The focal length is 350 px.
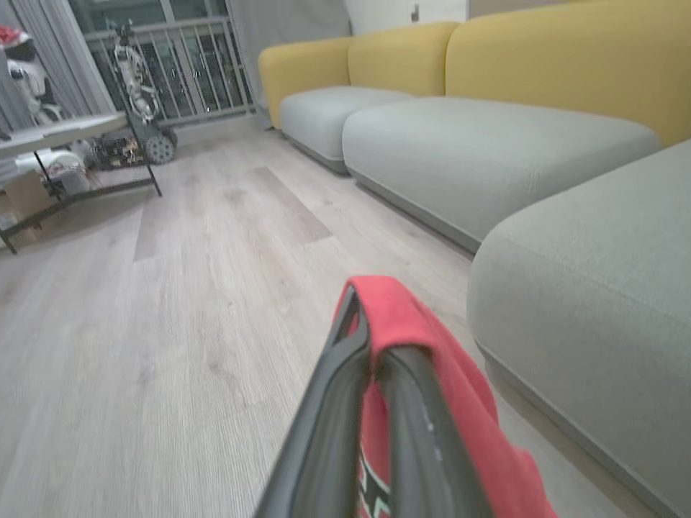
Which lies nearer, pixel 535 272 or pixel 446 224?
pixel 535 272

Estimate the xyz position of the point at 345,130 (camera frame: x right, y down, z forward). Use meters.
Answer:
(0.001, -0.618, 1.675)

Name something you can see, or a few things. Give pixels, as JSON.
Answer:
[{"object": "cloth", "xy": [414, 338]}]

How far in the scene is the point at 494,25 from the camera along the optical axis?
139.0cm

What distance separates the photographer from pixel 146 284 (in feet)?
4.299

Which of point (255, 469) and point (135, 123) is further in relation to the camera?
point (135, 123)

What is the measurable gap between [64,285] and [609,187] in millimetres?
1759

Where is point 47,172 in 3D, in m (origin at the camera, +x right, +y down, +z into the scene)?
(-1.863, -0.545, 2.308)

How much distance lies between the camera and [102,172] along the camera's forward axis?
2.955m

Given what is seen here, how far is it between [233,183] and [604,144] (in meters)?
1.908

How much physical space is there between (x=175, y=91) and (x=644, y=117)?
3811mm

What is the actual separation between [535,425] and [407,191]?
0.867 meters

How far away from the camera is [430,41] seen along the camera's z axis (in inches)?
69.80

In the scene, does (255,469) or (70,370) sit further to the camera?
(70,370)

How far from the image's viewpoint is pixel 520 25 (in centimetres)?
126.2

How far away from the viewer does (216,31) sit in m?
3.354

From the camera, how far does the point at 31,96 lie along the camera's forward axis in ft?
8.121

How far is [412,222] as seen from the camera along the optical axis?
137.4 cm
